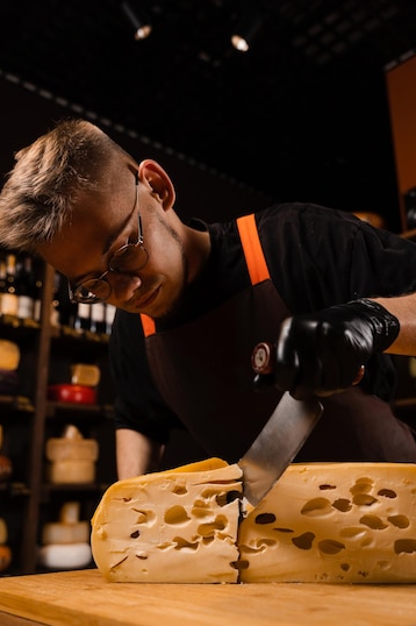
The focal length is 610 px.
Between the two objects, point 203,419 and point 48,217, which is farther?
point 203,419

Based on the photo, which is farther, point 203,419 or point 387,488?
point 203,419

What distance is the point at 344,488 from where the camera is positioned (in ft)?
3.74

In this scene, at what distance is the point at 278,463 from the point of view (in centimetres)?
105

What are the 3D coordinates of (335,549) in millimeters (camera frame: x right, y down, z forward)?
(237, 440, 1132)

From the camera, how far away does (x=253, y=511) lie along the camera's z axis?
115 cm

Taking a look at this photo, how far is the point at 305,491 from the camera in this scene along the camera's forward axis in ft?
3.75

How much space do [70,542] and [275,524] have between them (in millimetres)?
2361

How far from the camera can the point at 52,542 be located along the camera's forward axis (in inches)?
126

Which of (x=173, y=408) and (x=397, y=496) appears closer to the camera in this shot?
(x=397, y=496)

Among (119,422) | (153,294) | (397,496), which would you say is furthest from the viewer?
(119,422)

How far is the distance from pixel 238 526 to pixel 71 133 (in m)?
0.91

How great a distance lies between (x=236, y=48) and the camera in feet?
11.9

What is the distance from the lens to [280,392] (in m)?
1.48

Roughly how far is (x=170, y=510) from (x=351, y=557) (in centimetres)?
35

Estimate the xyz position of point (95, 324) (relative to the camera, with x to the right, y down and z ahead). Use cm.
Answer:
(-67, 7, 366)

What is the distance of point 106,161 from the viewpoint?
4.52ft

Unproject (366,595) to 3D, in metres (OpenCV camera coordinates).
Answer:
(0.24, 0.43, 0.92)

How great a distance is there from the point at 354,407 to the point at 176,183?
3.59 m

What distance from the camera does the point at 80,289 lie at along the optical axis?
145 centimetres

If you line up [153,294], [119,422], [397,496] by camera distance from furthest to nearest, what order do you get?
[119,422] > [153,294] > [397,496]

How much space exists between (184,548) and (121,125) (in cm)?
385

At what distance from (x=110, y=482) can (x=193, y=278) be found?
252 centimetres
